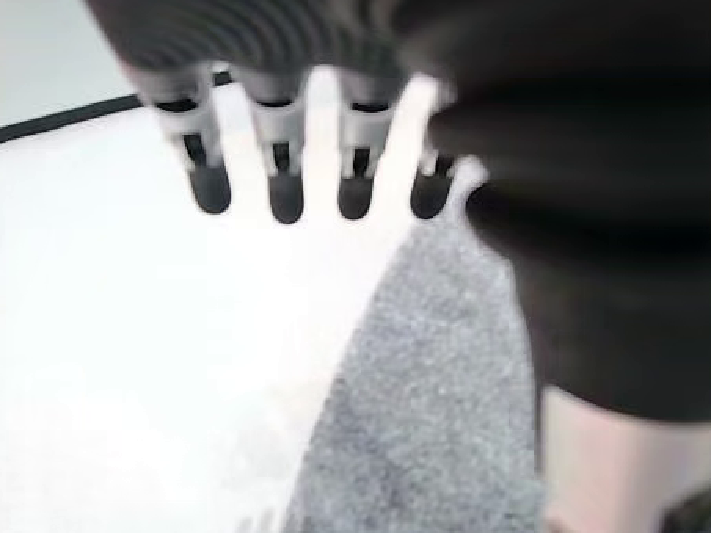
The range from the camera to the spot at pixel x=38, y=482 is 568mm.
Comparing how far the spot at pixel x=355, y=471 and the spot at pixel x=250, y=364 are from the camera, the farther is the spot at pixel x=250, y=364.
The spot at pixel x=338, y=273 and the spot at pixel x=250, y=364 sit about 206mm from each other.
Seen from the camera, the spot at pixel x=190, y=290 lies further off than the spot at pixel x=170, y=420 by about 145mm.
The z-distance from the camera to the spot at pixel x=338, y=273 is 783mm.
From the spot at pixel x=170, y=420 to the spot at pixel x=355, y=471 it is 258mm.
